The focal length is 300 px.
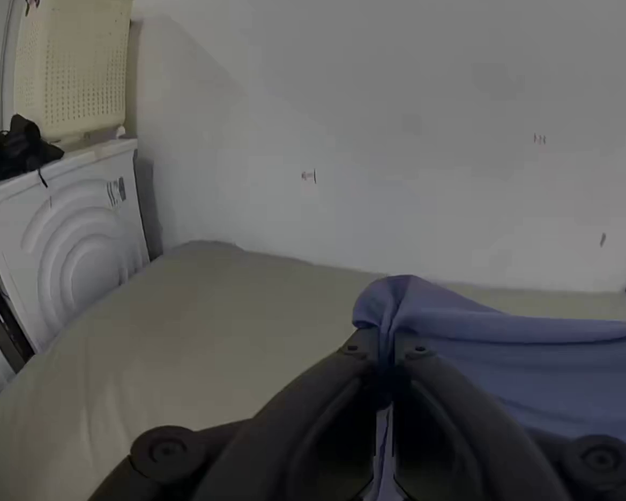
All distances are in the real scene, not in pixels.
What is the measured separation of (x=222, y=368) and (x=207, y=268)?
385 millimetres

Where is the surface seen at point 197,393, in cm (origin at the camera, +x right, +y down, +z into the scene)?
(-22.1, 26.3, 50.9)

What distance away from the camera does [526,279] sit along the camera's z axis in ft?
2.663

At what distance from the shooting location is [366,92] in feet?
2.363

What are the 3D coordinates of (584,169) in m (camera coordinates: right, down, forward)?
(0.777, -0.216, 0.609)

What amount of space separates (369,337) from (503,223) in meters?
0.844

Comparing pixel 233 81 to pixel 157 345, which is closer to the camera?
pixel 157 345

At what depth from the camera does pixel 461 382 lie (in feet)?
0.239

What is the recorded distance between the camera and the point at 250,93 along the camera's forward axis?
81.5cm

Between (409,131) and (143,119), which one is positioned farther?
(143,119)

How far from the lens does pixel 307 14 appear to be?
0.667 metres

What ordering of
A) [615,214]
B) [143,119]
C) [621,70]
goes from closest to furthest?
[621,70] → [615,214] → [143,119]

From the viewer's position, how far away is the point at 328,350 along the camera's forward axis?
0.625m

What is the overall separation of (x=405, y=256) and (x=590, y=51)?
0.849 metres

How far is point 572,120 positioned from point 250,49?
0.965 m

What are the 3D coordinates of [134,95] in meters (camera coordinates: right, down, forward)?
(-0.702, -0.526, 0.933)

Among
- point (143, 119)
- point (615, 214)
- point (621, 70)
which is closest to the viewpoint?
point (621, 70)

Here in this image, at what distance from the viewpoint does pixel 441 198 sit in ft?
2.571

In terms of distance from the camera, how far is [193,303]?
737 mm

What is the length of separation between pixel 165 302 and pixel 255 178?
17.75 inches

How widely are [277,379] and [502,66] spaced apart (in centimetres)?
90.6

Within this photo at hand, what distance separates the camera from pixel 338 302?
0.778 m

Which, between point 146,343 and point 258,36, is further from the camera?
point 258,36
